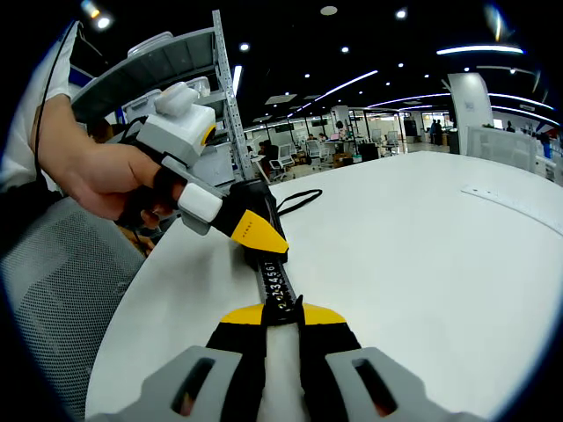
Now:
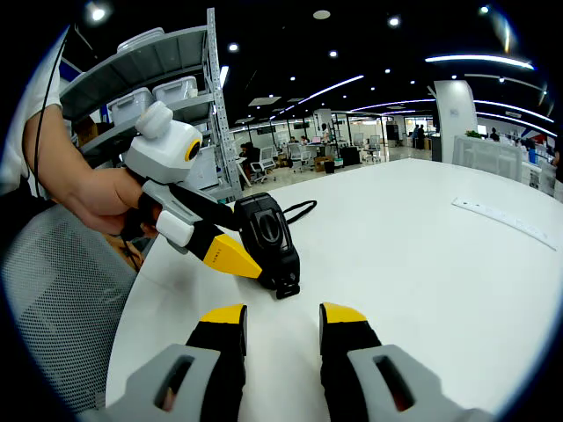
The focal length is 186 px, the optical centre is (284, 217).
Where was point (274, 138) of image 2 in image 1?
[293, 136]
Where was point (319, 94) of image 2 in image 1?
[335, 91]
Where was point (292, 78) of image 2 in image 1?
[306, 75]
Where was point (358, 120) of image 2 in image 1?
[376, 116]
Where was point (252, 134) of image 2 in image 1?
[271, 132]
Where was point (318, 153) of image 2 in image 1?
[337, 150]
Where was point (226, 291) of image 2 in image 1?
[219, 274]
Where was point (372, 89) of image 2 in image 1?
[387, 84]
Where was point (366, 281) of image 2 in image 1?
[360, 267]
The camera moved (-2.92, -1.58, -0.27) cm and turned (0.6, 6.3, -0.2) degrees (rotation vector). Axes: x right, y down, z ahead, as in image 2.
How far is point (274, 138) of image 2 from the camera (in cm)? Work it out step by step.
In image 1: (293, 136)
Lens distortion: too large to triangulate
Depth ≈ 535.5 cm
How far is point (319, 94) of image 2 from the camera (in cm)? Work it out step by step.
In image 1: (335, 91)
Lens distortion: too large to triangulate
Depth ≈ 471.7 cm
